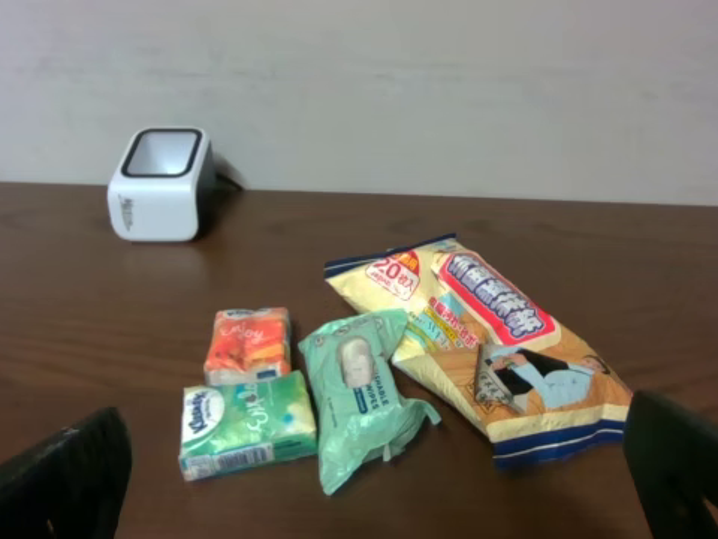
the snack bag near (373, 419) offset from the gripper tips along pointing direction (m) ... 0.132
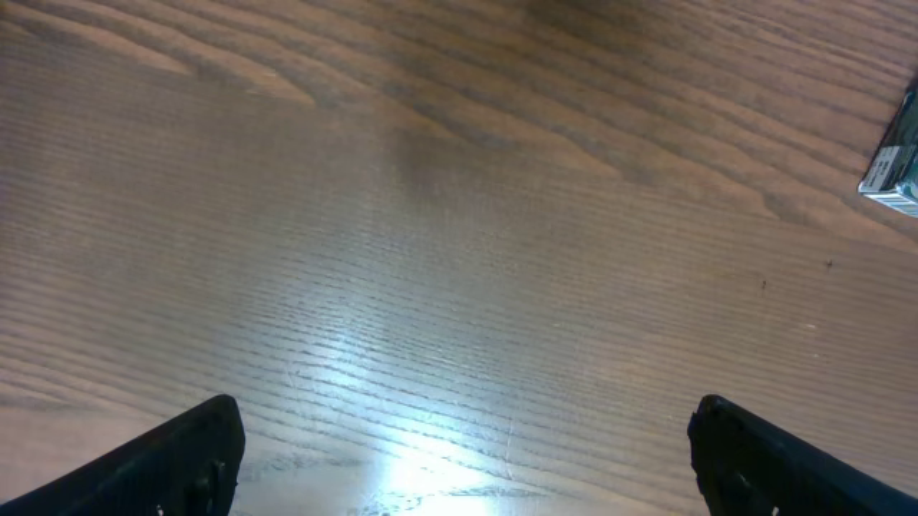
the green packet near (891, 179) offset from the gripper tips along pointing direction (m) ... 0.162
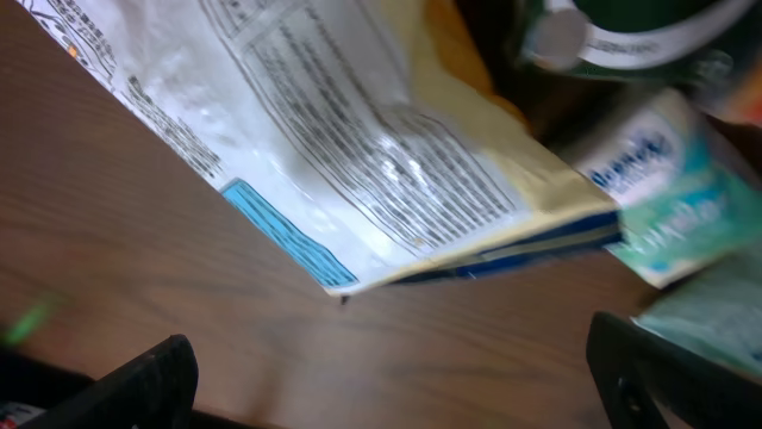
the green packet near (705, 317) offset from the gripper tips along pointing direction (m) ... 0.073
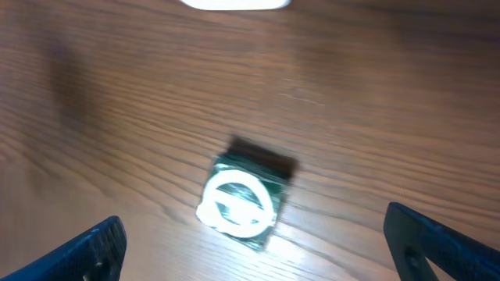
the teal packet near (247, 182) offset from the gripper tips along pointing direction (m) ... 0.098
